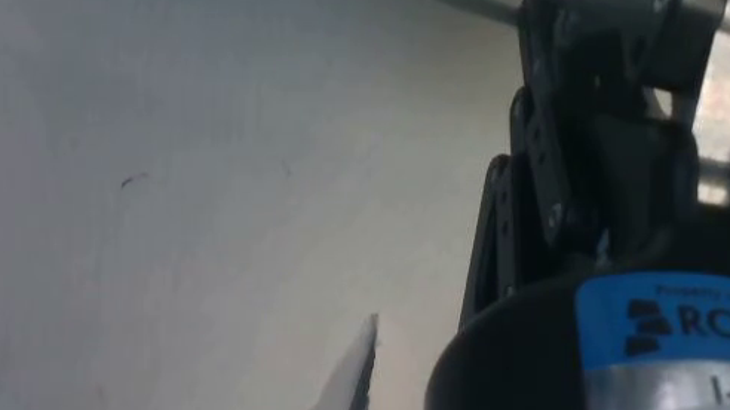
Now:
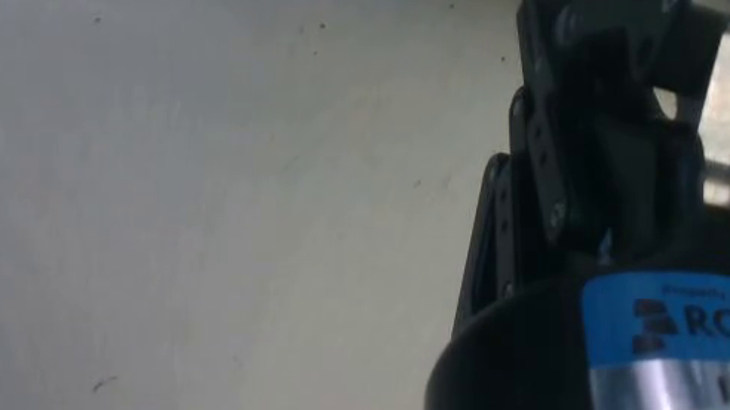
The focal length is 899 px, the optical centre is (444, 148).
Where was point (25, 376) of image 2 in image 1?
[44, 163]
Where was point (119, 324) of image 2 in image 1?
[152, 112]
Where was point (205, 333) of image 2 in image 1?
[251, 131]
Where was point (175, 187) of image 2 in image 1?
out of view
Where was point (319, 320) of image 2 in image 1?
[384, 128]
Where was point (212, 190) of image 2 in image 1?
out of view
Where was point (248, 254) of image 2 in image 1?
[305, 42]
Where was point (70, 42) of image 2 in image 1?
out of view
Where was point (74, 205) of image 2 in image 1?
out of view
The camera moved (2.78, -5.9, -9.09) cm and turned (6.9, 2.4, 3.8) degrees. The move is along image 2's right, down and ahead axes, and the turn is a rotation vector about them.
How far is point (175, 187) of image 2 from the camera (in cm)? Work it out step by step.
In image 1: out of view, so can't triangulate
Estimated depth ~ 55.2 cm
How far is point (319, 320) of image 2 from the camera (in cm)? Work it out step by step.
In image 1: (384, 128)
Lens distortion: small
With the camera's turn undone = (384, 128) rotated by (-6.9, -2.4, -3.8) degrees = (348, 242)
Shift in y = 242 - 320 = -78 px
Pixels from centre = 242 - 148 = 94 px
Depth = (focal length * move down - pixels from centre * move ahead) / shift = (899 * (-5.9) - 94 * (-9.09)) / (-78) = (-5304.1 - (-854.46)) / (-78) = -4449.64 / (-78) = 57.0 cm
